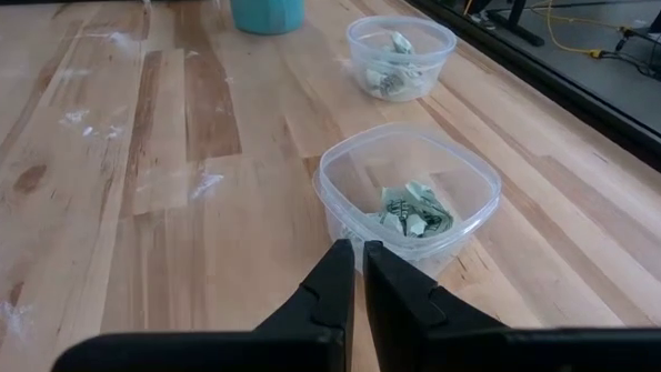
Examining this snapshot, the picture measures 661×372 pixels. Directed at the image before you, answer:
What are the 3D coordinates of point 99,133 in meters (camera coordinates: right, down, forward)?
(-0.198, -0.045, 0.305)

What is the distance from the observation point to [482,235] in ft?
0.772

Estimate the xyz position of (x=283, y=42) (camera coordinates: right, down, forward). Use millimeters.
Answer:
(-60, -185, 466)

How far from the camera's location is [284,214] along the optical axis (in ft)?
0.796

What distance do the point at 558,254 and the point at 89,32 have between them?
578 millimetres

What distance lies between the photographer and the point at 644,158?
304 millimetres

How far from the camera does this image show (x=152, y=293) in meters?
0.195

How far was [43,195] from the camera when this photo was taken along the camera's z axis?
24.8cm

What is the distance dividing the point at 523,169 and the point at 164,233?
27.2 cm

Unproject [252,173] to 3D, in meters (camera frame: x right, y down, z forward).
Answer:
(-0.059, -0.009, 0.273)

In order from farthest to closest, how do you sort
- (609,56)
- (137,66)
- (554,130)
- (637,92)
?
(609,56) → (637,92) → (137,66) → (554,130)

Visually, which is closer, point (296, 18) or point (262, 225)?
point (262, 225)

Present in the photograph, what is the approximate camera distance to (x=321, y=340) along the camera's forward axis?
3.4cm

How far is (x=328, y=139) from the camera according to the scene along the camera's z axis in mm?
310

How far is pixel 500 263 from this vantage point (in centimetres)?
21.9

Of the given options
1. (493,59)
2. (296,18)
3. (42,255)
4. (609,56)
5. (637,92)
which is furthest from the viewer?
(609,56)

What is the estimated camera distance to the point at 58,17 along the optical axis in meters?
0.509

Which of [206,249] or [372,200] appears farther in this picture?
[372,200]

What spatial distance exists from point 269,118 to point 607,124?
31.1 cm

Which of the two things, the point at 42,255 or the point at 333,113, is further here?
the point at 333,113

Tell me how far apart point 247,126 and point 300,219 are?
124mm

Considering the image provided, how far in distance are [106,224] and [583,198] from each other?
33.6cm

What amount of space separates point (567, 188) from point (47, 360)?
0.343 meters
